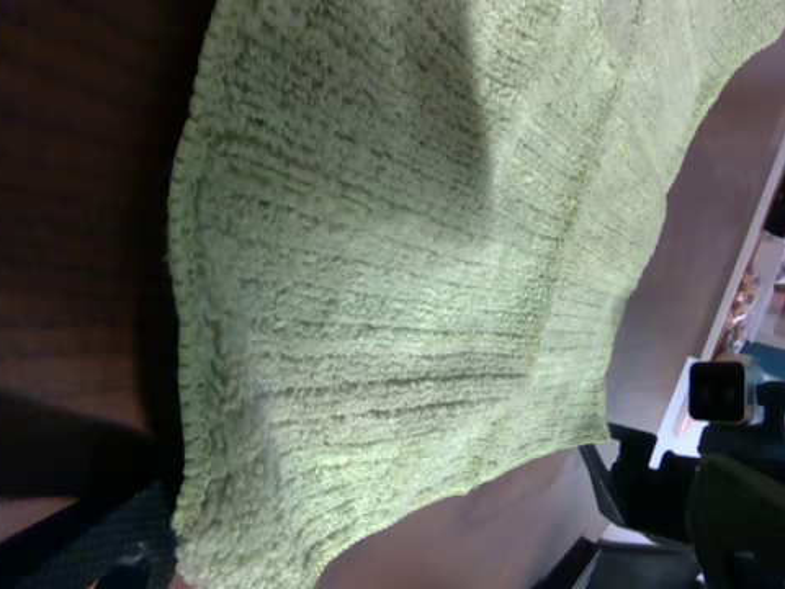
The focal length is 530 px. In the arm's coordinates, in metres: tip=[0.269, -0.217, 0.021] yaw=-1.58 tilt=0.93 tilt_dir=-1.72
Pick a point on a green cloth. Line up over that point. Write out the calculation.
Green cloth: pixel (432, 144)
Spot straight below the gripper: (306, 410)
Offset right in the picture: about 0.049 m
Offset up in the picture: about 0.043 m
Picture right, in the arm's axes = (cos(yaw), sin(yaw)) = (cos(-1.58), sin(-1.58)) = (-0.009, -1.000)
Picture up, in the arm's axes = (-sin(yaw), cos(yaw)) = (1.000, -0.009)
Move = offset right * picture right + offset up * picture up = 0.049 * (-0.009, -1.000) + 0.043 * (1.000, -0.009) = (0.043, -0.049) m
New position = tip + move = (0.269, -0.217) + (0.043, -0.049) = (0.312, -0.266) m
Length of the move = sqrt(0.043^2 + (-0.049)^2) = 0.065 m
Lined up before moving (within 0.02 m)? 0.065 >= 0.02, so no
